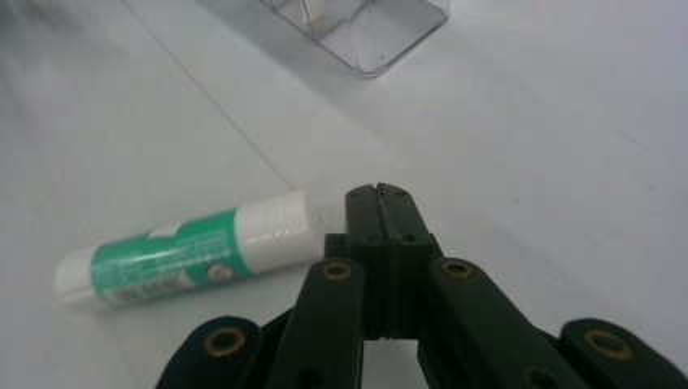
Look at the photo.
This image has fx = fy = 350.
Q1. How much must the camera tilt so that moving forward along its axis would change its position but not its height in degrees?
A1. 63°

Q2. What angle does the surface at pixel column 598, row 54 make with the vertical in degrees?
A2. 90°

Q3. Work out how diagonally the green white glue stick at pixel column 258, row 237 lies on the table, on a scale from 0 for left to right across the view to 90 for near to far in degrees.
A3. 12°

